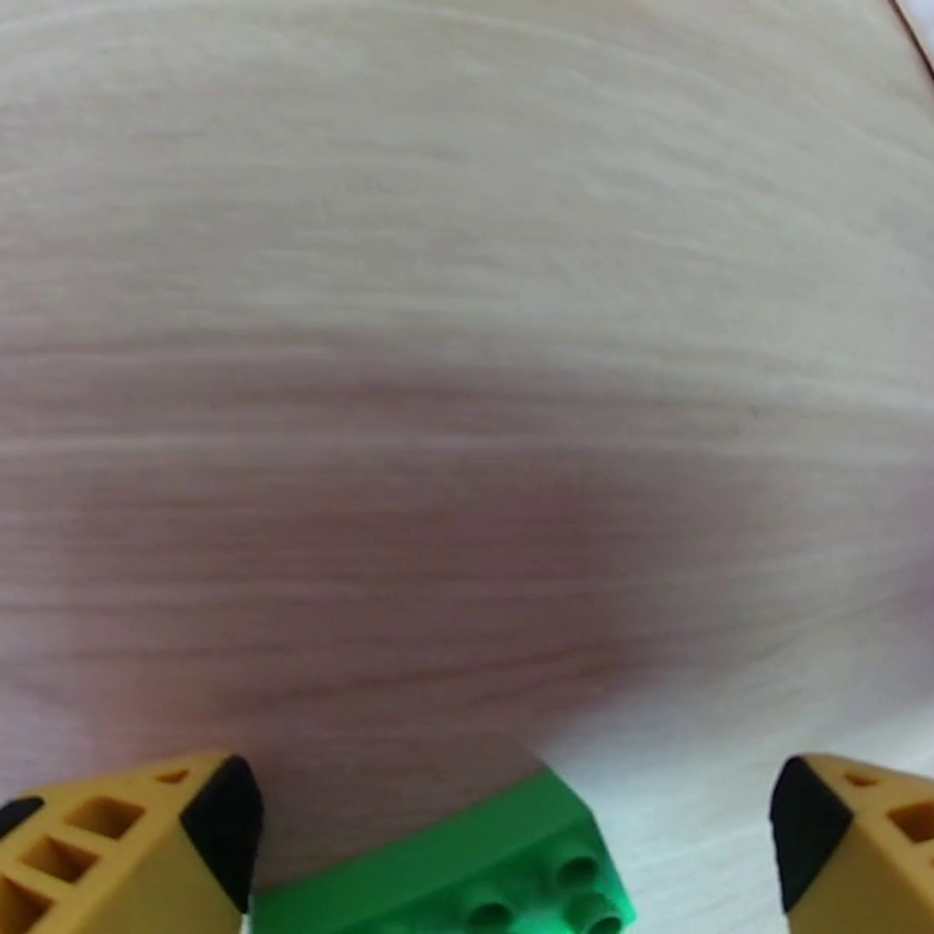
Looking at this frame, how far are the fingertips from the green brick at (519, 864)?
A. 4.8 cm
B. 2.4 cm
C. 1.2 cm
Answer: C
